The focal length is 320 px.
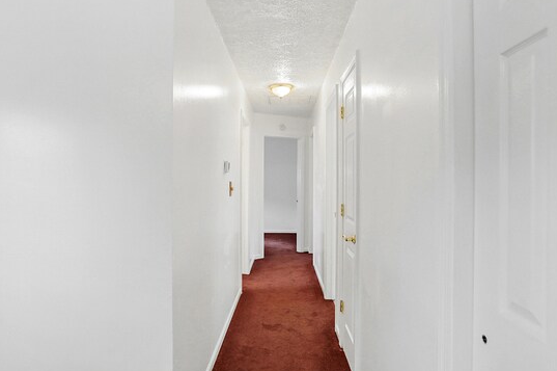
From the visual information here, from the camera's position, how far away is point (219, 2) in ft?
6.65

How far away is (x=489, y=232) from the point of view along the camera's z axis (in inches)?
32.4

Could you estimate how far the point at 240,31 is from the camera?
2438 millimetres

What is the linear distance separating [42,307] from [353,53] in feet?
7.23

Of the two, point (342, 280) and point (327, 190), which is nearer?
point (342, 280)

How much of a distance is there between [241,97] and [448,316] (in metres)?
3.25

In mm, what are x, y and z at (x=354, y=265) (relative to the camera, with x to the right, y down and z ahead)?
(499, 521, 2080)

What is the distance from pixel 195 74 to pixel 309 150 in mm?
3760

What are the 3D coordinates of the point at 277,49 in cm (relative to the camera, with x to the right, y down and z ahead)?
(-1, -120, 276)

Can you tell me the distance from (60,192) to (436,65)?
1.54 metres

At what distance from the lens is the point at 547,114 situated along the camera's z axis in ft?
2.07

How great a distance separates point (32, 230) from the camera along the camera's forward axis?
1381 mm

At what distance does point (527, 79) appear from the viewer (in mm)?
675

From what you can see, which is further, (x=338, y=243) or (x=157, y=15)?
(x=338, y=243)

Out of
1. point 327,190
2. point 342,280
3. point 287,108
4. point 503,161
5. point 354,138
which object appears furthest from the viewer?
point 287,108

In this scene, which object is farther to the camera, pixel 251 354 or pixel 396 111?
pixel 251 354

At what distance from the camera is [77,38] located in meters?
1.38

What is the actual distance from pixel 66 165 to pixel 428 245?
147cm

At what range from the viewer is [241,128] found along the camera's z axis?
12.0 feet

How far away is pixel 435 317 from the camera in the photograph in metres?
0.98

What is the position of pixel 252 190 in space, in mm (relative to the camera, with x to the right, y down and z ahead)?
(-412, 77, 5137)

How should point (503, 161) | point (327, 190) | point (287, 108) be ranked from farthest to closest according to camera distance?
point (287, 108) → point (327, 190) → point (503, 161)

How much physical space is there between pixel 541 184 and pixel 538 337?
0.32 meters
